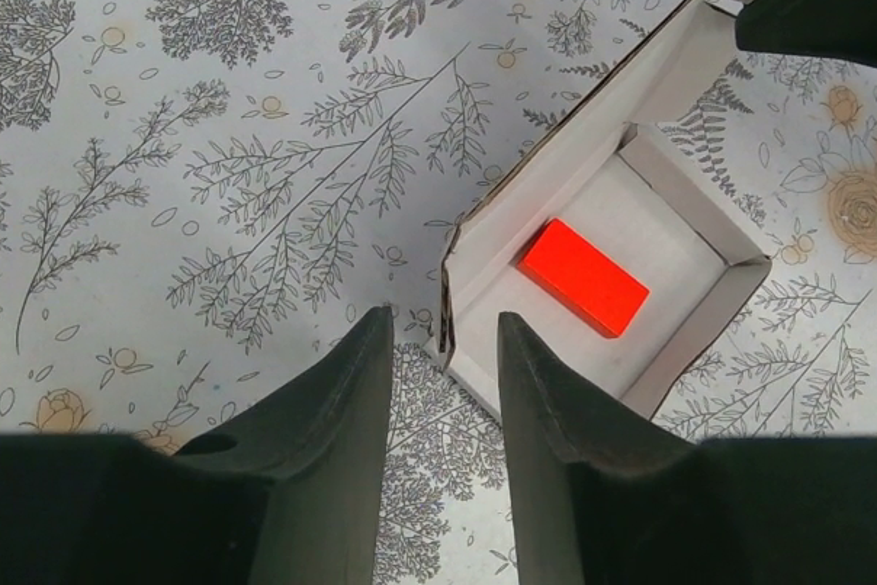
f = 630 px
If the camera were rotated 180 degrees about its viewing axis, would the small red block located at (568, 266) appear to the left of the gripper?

yes

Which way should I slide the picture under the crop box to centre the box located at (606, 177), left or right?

left

